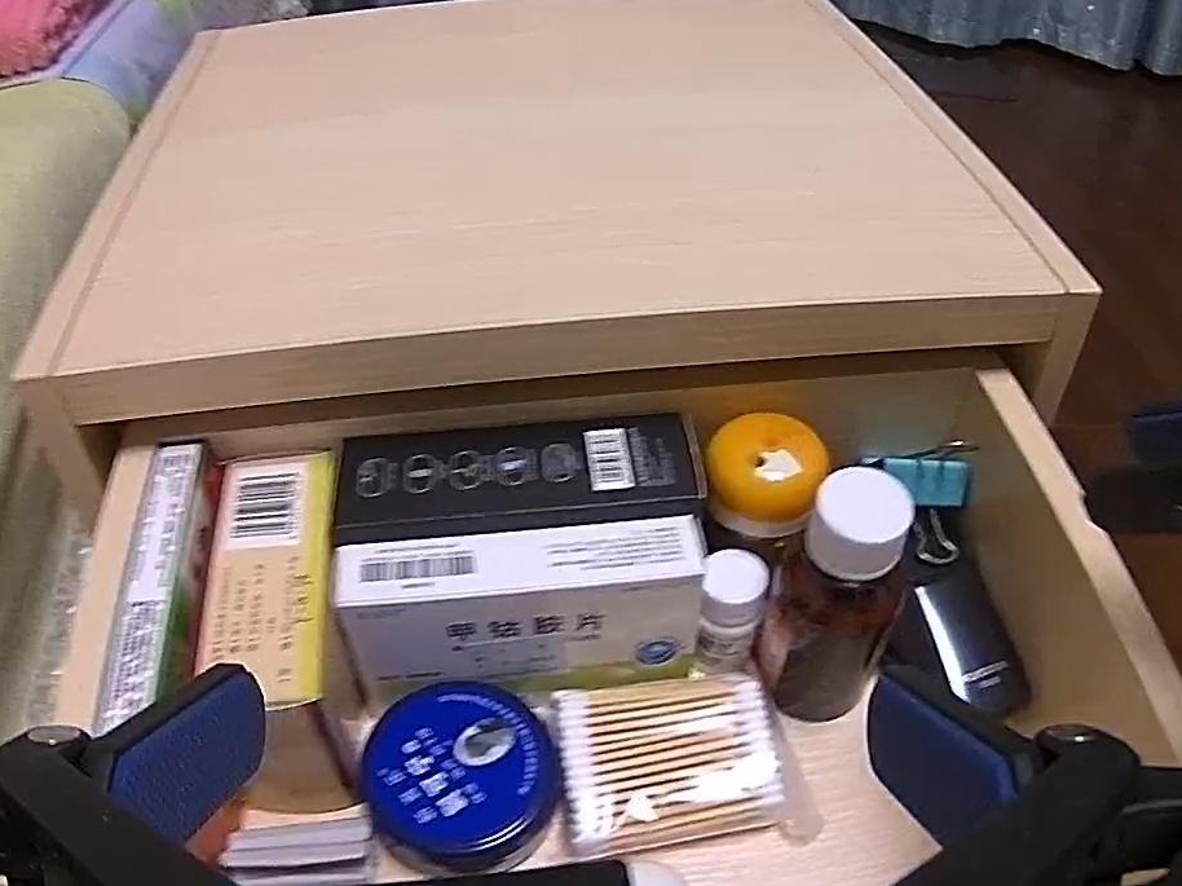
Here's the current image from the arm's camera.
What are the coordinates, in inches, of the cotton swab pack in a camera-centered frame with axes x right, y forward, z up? (1.2, 12.0, -4.0)
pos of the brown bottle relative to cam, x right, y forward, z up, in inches (3.2, 11.3, -1.8)
